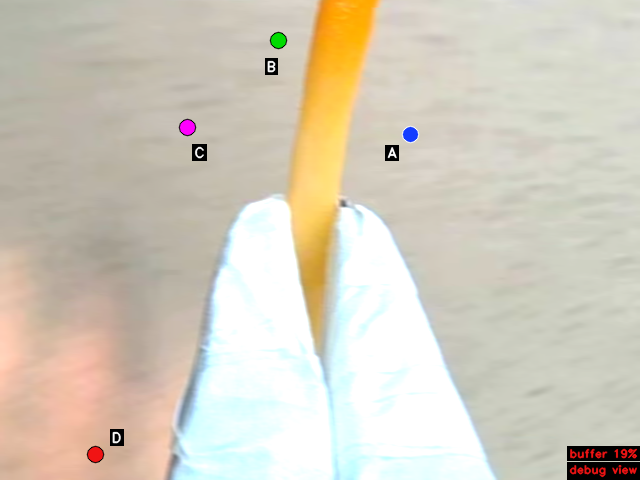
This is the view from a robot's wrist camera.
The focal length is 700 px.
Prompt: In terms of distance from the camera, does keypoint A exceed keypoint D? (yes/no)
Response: No

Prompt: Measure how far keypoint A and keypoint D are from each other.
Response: Approx. 13.0 cm

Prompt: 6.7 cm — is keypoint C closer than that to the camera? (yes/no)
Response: No

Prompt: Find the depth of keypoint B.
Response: Approx. 15.1 cm

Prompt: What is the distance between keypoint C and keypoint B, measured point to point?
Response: Approx. 2.8 cm

